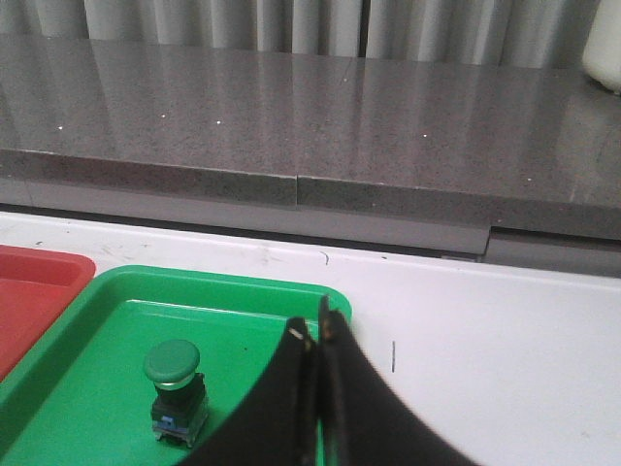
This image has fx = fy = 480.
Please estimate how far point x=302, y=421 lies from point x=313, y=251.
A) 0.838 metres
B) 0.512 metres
B
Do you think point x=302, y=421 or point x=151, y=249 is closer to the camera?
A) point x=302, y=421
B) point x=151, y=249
A
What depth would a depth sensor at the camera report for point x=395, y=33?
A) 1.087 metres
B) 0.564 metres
A
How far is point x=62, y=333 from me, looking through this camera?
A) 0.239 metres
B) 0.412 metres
B
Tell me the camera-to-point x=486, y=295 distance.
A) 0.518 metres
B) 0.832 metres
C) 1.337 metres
A
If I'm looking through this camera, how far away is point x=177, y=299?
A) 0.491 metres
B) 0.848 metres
A
